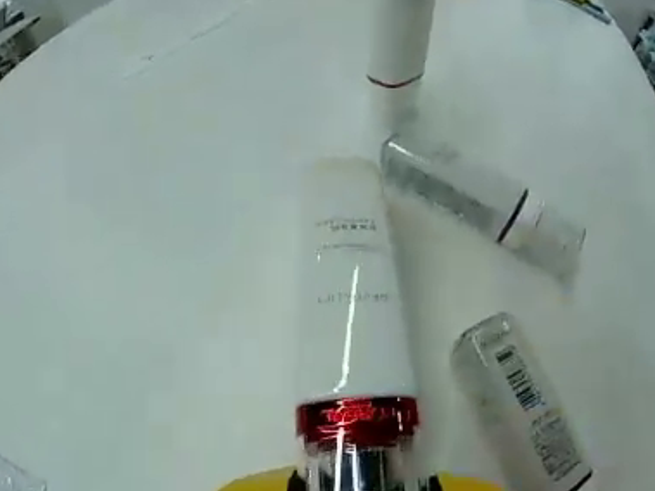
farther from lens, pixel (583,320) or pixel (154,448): Pixel (583,320)
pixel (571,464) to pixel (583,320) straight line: 8.8 cm
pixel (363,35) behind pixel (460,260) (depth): 15.9 cm
